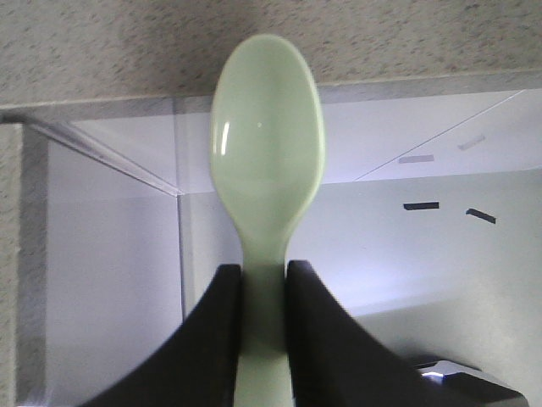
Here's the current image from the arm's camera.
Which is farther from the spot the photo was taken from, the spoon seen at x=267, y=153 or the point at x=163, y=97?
point at x=163, y=97

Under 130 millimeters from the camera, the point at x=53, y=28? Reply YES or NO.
NO

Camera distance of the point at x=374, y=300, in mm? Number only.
1169

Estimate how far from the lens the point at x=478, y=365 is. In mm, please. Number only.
1150

